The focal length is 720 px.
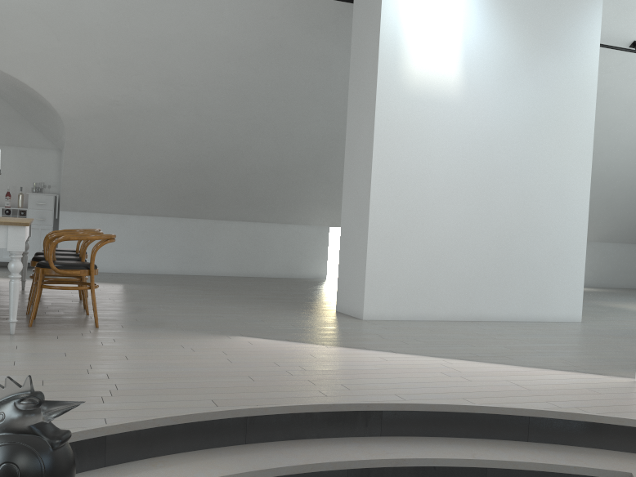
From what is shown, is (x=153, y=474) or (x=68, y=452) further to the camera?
(x=153, y=474)

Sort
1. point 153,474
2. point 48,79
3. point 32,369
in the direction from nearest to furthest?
point 153,474 < point 32,369 < point 48,79

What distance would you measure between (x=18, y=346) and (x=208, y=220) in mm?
7096

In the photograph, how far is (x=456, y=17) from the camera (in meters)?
7.36

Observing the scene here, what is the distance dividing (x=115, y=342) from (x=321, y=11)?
5163 millimetres

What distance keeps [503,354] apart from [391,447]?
88.3 inches

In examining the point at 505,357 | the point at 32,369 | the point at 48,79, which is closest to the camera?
the point at 32,369

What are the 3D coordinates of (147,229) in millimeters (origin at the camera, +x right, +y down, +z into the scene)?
(-2675, -147, 11344)

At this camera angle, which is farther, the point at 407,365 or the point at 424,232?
the point at 424,232

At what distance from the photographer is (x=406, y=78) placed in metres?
7.18

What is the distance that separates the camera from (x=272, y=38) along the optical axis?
29.0 ft

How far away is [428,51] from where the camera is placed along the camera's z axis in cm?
726

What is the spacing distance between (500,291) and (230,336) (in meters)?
3.35

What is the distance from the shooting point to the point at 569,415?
376 cm

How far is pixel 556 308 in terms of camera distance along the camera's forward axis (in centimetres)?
793

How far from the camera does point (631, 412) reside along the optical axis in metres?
3.85

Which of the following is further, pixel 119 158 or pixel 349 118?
pixel 119 158

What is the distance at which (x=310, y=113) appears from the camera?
32.9 ft

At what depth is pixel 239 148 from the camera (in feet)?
34.0

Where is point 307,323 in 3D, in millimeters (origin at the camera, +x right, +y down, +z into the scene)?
(-94, 776, 6638)

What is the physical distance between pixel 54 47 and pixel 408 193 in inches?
176

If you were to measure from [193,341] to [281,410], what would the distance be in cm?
187

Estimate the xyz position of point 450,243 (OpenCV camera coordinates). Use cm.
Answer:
(136, 5, 743)
